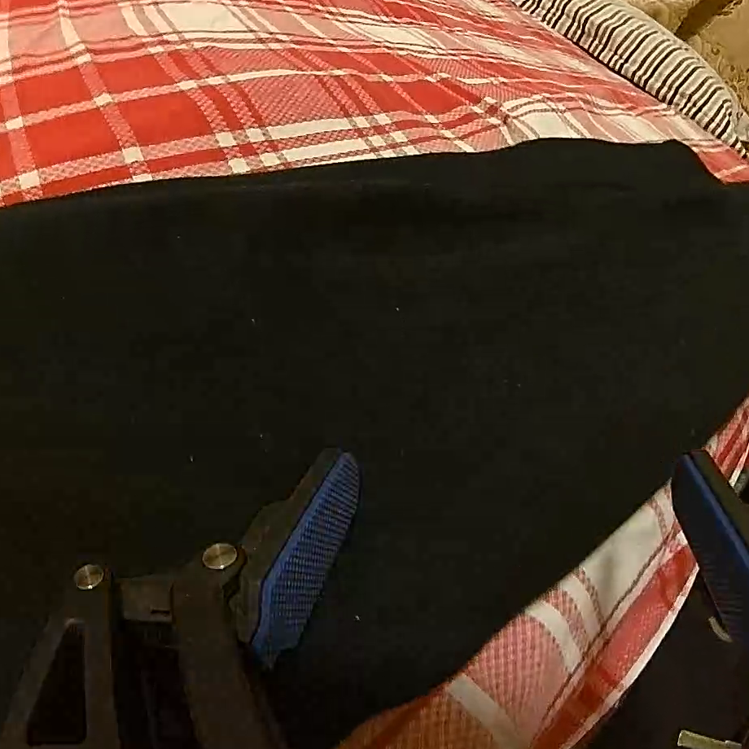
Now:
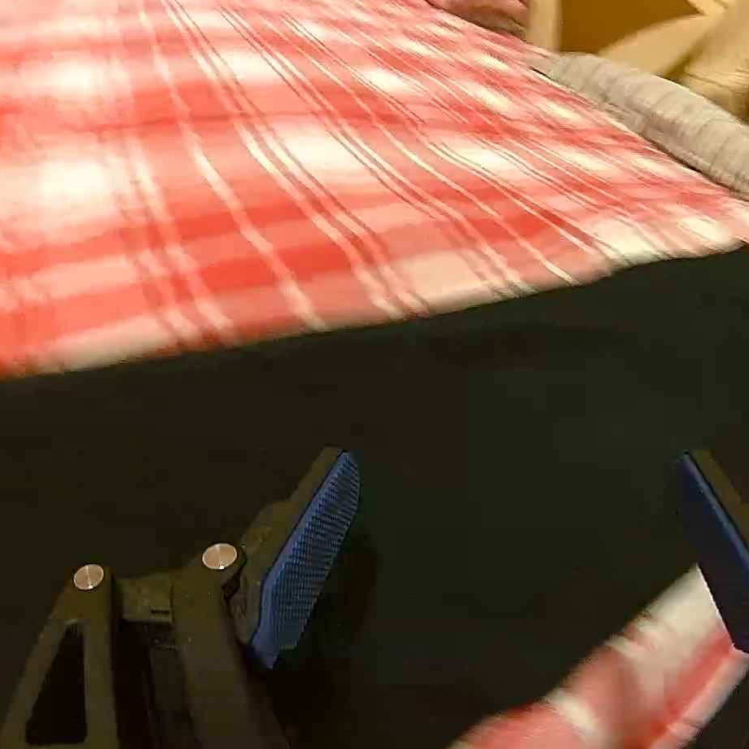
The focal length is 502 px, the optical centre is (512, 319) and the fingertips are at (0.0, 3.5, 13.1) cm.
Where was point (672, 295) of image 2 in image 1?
[588, 178]
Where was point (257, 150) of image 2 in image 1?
[133, 18]
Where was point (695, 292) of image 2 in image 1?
[616, 179]
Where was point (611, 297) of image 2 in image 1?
[509, 169]
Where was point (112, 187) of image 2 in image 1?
out of view
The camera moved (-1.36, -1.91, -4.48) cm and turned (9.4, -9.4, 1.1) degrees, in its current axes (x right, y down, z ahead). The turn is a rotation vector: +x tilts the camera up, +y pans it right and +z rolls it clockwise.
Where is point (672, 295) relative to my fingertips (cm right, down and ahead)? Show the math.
Same point in image 1: (588, 178)
Lens distortion: too large to triangulate
Depth: about 32.6 cm
Right of the camera: about 10.8 cm
Down from the camera: about -1.6 cm
From the fingertips = (right, down, depth) - fingertips = (10.8, -1.6, 32.6) - (0.0, 3.5, 13.1) = (10.8, -5.1, 19.5) cm
Between the fingers? no
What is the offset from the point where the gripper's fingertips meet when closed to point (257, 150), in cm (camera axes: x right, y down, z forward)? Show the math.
Same point in image 1: (133, 18)
Lens distortion: too large to triangulate
Depth: about 27.2 cm
Right of the camera: about -16.0 cm
Down from the camera: about -10.6 cm
From the fingertips = (right, down, depth) - fingertips = (-16.0, -10.6, 27.2) - (0.0, 3.5, 13.1) = (-16.0, -14.1, 14.1) cm
Between the fingers? no
